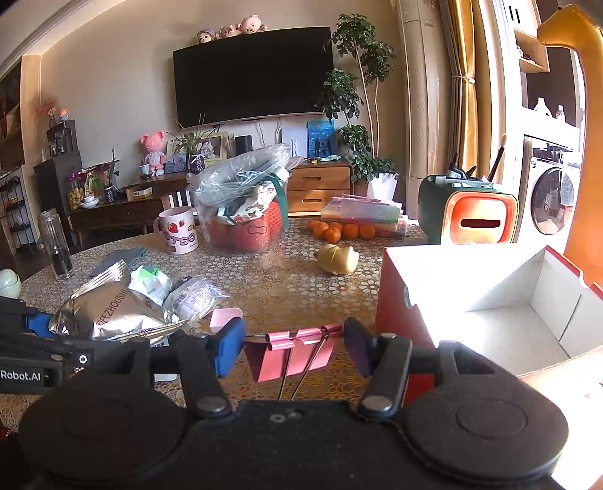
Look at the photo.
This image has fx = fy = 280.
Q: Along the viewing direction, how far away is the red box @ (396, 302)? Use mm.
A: Close to 268 mm.
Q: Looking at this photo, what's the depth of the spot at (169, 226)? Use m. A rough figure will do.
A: Somewhere near 0.58 m.
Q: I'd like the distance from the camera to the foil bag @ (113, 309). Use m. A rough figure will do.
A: 0.16 m or so.
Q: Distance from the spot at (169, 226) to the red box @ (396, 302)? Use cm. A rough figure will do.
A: Looks like 50 cm.
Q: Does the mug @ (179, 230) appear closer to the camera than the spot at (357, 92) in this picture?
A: yep
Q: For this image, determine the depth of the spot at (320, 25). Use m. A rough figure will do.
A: Depth: 1.49 m.
